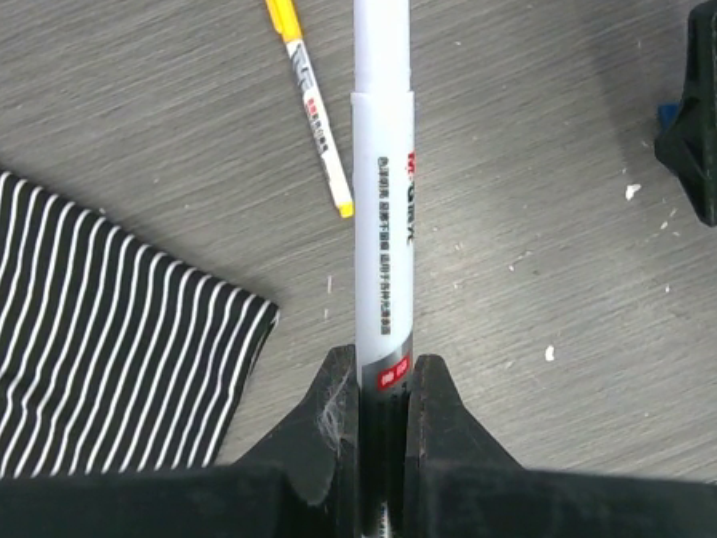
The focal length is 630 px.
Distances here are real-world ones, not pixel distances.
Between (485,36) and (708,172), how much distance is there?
5.73 inches

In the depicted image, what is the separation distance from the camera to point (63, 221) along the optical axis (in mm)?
357

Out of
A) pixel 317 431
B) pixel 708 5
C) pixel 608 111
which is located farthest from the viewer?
pixel 608 111

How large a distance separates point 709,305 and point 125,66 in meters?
0.367

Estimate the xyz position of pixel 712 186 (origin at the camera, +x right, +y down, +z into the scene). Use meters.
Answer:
(0.159, -0.037, 0.274)

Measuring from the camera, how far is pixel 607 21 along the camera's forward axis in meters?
0.348

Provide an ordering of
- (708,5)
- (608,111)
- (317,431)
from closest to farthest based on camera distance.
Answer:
1. (317,431)
2. (708,5)
3. (608,111)

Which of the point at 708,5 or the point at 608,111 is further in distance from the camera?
the point at 608,111

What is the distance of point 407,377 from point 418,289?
0.258 metres

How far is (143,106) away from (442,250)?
0.189 metres

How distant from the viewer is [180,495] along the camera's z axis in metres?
0.038

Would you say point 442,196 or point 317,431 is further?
point 442,196

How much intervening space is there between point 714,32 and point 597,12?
127 millimetres

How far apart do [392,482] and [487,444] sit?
3.4 cm

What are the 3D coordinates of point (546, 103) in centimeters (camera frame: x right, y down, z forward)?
(10.7, -9.4, 35.5)

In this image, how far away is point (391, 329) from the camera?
107 millimetres

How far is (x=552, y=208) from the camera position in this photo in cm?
36.1

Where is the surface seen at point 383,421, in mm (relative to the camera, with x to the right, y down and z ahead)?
(5, 28, 113)

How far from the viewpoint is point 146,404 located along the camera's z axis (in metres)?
0.372

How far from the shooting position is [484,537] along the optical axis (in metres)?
0.036

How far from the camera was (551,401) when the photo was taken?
0.375 metres

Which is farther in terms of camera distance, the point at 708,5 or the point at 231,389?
the point at 231,389

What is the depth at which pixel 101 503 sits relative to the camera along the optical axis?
3.9 centimetres
